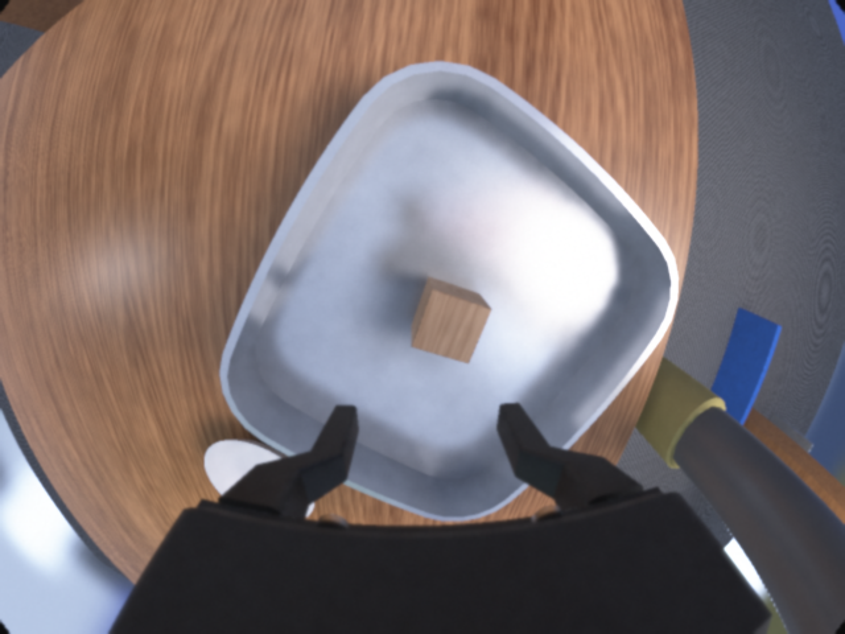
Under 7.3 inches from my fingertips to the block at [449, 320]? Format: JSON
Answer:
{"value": true}
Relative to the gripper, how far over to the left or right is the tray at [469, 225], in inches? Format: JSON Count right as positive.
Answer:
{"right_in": 1}
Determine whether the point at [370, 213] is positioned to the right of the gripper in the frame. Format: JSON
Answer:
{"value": false}
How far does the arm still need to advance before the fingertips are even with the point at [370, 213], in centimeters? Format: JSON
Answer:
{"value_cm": 11}
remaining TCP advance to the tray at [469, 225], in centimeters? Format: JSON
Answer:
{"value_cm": 11}
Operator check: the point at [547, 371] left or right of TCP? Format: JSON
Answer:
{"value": "right"}
